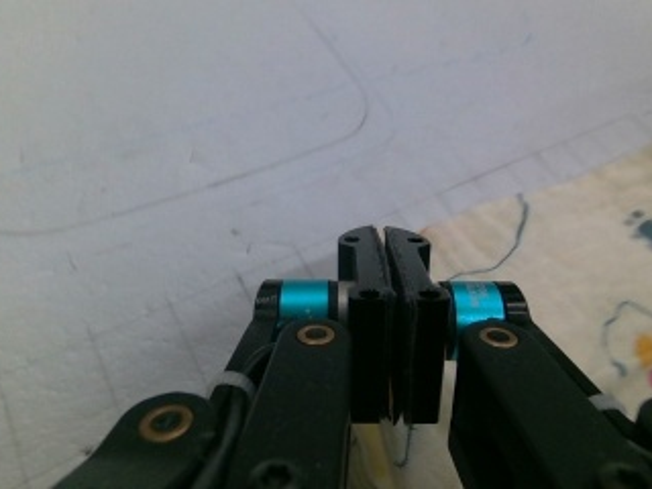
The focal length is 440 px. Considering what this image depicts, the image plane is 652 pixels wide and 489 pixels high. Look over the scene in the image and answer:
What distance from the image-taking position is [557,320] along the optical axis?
0.145m

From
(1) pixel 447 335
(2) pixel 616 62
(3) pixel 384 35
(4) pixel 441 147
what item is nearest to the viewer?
(1) pixel 447 335

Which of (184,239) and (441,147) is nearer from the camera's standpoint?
(184,239)

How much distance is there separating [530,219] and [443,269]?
0.172ft

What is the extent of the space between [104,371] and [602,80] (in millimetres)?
269

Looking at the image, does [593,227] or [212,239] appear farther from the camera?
[593,227]

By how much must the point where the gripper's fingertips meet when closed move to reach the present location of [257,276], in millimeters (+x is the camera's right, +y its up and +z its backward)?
(-32, -2, -15)

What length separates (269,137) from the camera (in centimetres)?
15.7

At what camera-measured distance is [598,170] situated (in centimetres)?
19.3

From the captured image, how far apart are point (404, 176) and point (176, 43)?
101mm

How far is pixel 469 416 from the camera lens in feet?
0.221

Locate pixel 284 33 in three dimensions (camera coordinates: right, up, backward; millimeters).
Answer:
(-18, 90, -189)

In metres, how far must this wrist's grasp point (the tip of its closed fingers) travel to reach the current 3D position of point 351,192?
0.047

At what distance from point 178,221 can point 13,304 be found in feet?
0.148

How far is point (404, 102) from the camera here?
18.4cm

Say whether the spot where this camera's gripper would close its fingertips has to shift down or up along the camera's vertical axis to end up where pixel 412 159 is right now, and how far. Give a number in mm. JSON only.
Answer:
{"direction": "up", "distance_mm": 40}

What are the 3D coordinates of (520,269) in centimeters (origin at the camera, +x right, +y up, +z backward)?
(6.8, -0.9, -15.2)

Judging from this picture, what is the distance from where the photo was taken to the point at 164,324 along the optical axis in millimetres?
115

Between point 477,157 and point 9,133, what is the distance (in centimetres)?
16.2

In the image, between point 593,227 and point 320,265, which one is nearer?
point 320,265

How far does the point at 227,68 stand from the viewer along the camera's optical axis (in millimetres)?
170

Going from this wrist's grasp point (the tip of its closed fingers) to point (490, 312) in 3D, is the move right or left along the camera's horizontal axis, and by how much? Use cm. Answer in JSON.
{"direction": "right", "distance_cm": 1.7}

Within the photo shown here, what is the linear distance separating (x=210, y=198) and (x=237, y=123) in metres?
0.034

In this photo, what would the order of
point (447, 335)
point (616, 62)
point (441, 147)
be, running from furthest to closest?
point (616, 62)
point (441, 147)
point (447, 335)

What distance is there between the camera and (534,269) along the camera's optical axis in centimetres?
15.4

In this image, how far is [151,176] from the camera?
0.450 ft

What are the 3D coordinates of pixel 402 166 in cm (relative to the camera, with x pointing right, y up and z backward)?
(2.9, 2.9, -16.5)
